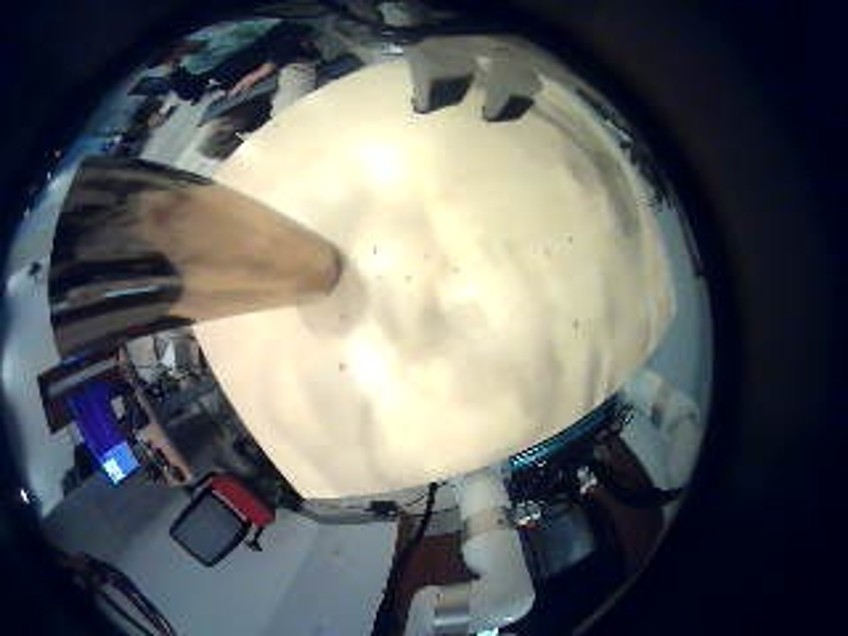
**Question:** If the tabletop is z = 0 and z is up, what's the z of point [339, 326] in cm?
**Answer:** 0.0

